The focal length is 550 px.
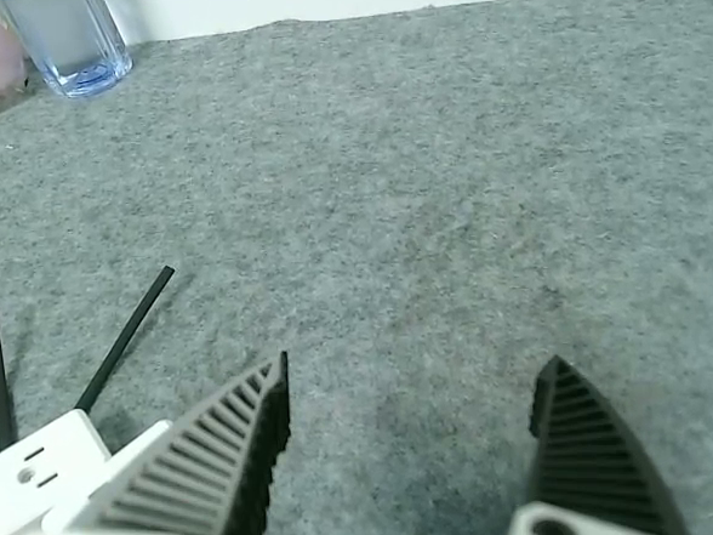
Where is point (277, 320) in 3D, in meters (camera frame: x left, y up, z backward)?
(0.035, -0.024, -0.241)

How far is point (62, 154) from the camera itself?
34.2 cm

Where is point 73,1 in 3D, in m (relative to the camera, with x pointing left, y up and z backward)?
(0.184, 0.173, -0.354)

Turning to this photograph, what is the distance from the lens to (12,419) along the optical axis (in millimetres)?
224

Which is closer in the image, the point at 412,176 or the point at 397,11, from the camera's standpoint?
the point at 412,176

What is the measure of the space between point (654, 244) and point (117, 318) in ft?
0.800

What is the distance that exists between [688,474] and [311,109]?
0.879 feet

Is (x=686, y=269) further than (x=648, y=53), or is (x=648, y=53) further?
(x=648, y=53)

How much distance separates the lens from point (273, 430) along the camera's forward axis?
10.7 centimetres

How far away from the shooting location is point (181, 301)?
10.00 inches

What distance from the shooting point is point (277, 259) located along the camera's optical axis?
26.4 centimetres

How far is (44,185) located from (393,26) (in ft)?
0.840

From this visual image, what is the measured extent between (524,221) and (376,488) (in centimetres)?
14.1

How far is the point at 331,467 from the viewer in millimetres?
196

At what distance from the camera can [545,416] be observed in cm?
10.5

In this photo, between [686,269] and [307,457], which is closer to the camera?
[307,457]

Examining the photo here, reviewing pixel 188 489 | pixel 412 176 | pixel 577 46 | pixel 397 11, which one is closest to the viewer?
pixel 188 489

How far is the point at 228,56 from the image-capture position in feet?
1.301

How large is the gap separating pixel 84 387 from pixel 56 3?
0.263 m

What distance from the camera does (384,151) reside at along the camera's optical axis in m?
0.307

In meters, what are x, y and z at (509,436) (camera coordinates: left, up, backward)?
(-0.055, -0.060, -0.197)

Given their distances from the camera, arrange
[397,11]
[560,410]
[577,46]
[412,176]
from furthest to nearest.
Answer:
[397,11] → [577,46] → [412,176] → [560,410]

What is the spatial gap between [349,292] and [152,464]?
0.530ft
